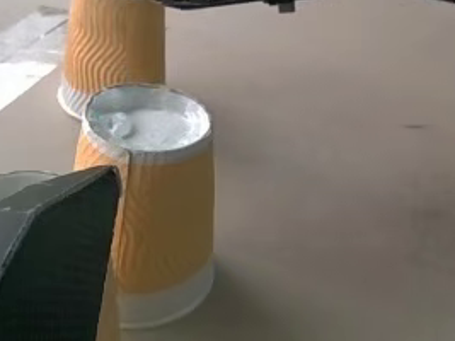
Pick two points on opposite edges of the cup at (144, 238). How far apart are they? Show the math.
True size ≈ 10.0 cm
Edges: (144, 86), (144, 326)
Apparent size = 326 - 86 = 240 px
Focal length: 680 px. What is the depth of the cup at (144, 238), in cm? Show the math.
Distance from the camera = focal length · true size / apparent size = 680 · 10.0 / 240 = 28.3 cm
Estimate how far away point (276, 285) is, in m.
0.318
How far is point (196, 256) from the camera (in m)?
0.285
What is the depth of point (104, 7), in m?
0.369
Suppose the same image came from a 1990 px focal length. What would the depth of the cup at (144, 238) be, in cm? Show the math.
Distance from the camera = focal length · true size / apparent size = 1990 · 10.0 / 240 = 82.9 cm
